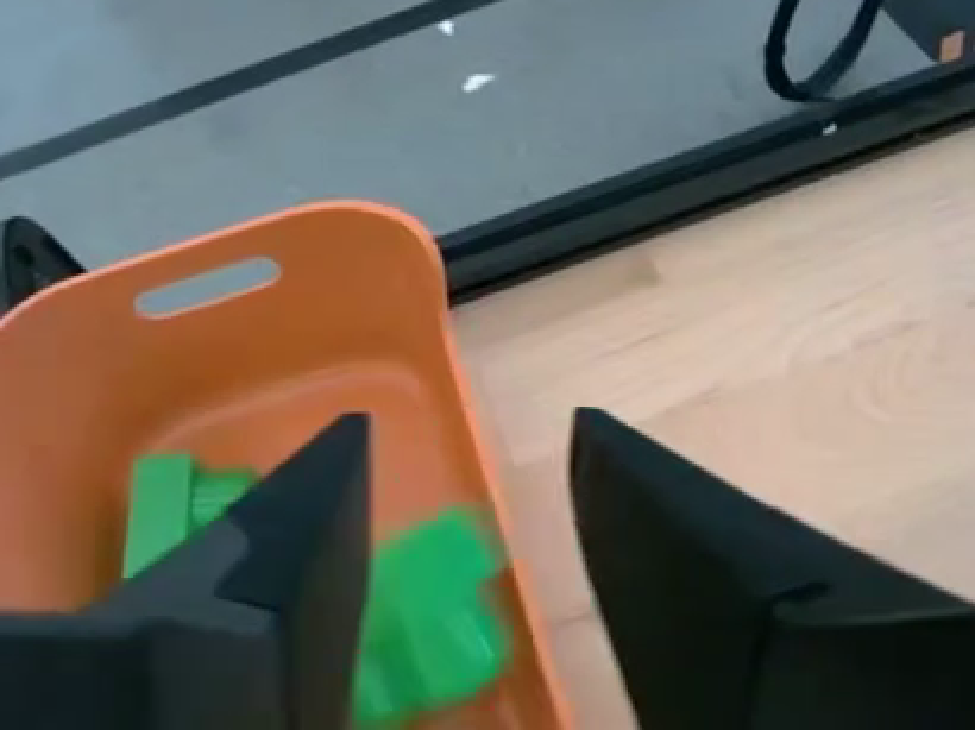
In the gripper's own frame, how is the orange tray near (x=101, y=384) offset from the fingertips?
Left 110 millimeters, down 53 millimeters, forward 131 millimeters
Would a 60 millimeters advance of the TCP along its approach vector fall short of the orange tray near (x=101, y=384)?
Yes
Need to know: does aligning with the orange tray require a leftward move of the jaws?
Yes
